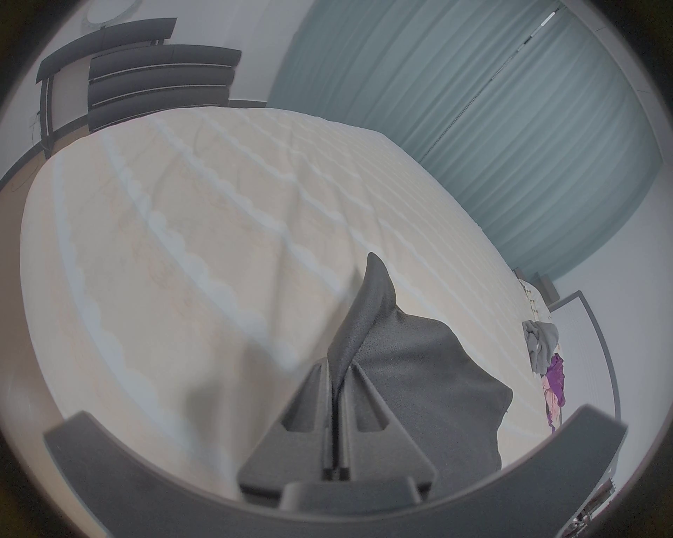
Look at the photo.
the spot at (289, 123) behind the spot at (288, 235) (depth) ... 6.7 inches
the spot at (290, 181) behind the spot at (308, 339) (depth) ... 3.3 inches
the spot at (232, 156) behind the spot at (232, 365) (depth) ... 3.7 inches
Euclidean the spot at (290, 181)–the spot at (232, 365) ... 7.9 inches
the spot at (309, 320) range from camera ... 5.2 inches
